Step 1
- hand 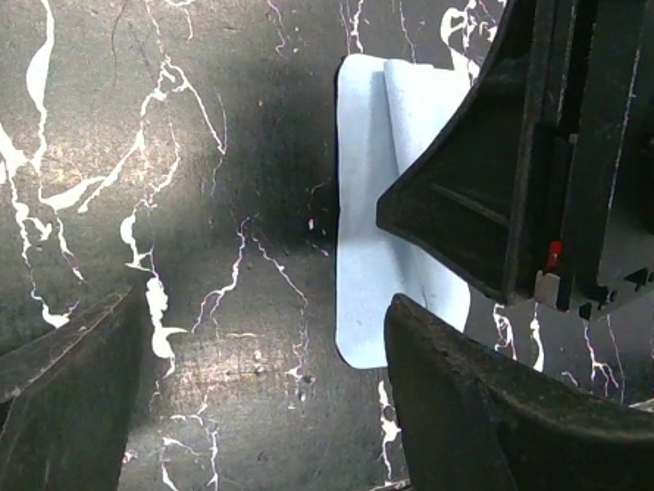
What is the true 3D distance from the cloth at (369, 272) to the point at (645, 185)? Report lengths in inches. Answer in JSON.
{"value_in": 4.9}
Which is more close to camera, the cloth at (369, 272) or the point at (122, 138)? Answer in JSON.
{"value": "point at (122, 138)"}
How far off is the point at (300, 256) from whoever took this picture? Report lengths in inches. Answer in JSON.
{"value_in": 9.2}
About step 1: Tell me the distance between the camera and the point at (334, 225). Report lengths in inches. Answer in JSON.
{"value_in": 9.5}
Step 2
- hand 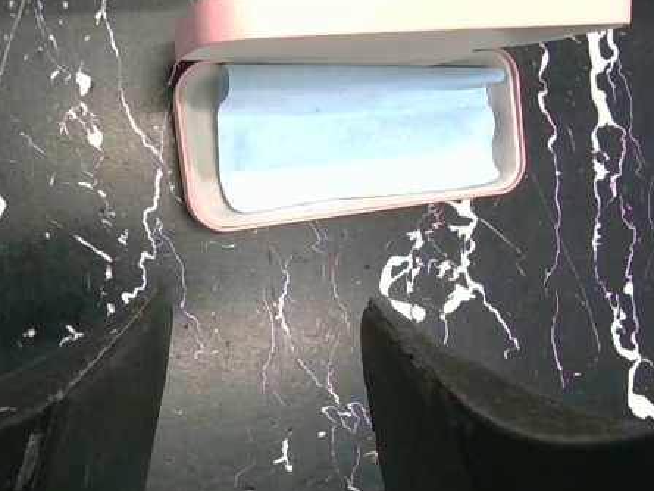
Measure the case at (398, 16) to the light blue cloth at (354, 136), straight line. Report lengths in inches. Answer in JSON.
{"value_in": 3.4}
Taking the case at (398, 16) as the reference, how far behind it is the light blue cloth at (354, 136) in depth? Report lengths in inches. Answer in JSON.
{"value_in": 3.3}
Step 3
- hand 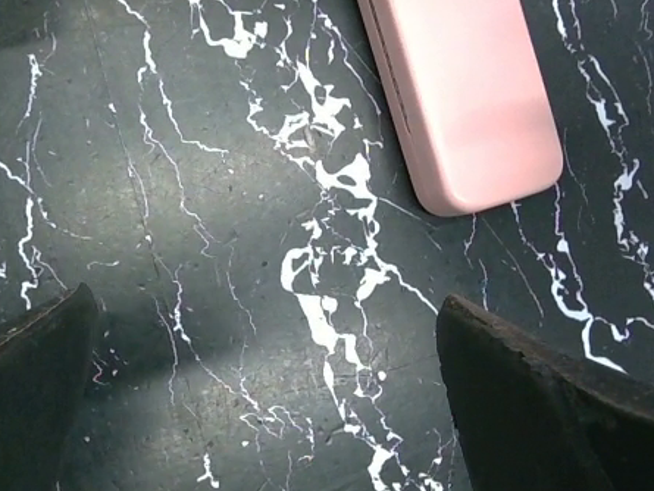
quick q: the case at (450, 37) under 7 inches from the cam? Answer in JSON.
{"value": false}
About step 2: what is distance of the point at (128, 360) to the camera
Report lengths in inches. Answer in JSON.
{"value_in": 4.1}
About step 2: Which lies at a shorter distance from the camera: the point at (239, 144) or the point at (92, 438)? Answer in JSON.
{"value": "point at (92, 438)"}
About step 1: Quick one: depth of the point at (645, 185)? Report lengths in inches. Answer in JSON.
{"value_in": 5.6}
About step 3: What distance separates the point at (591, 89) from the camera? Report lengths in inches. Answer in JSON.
{"value_in": 13.0}
